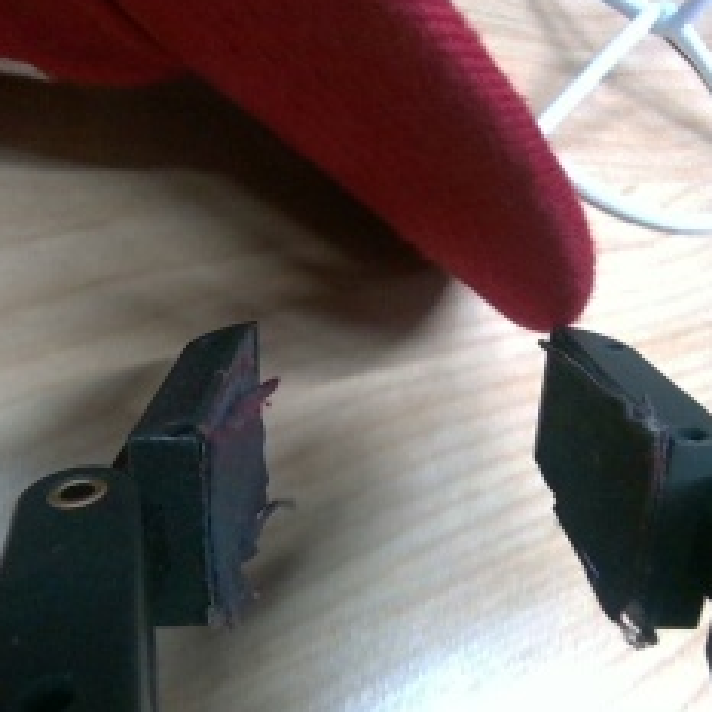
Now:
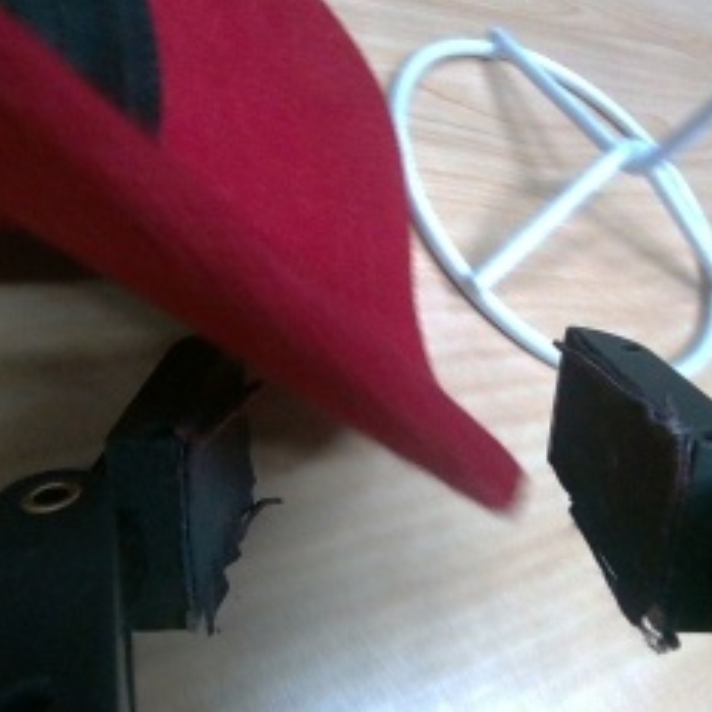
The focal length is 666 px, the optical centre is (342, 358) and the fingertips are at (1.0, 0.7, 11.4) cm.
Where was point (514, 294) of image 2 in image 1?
[562, 153]
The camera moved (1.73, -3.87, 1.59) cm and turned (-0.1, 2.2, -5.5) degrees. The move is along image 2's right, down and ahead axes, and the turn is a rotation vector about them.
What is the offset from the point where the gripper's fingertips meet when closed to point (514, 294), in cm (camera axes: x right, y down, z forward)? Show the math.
In image 1: (562, 153)
Lens distortion: small
Without the rotation = (562, 153) rotated by (0.1, -2.2, 5.5) degrees = (552, 175)
Parallax in y = 175 - 294 = -119 px
Pixels from centre = 175 - 358 = -183 px
Depth = (focal length * move down - pixels from centre * move ahead) / parallax = (666 * (-3.87) - (-183) * 1.59) / (-119) = (-2577.42 - (-290.97)) / (-119) = -2286.45 / (-119) = 19.2 cm
Right of the camera = (x - centre x) * depth / focal length = (514 - 342) * 19.2 / 666 = 5.0 cm
Down from the camera = (y - centre y) * depth / focal length = (294 - 358) * 19.2 / 666 = -1.8 cm
From the fingertips = (right, down, depth) - fingertips = (5.0, -1.8, 19.2) - (1.0, 0.7, 11.4) = (4.0, -2.5, 7.8) cm
If I closed now, would that point be between the fingertips? no
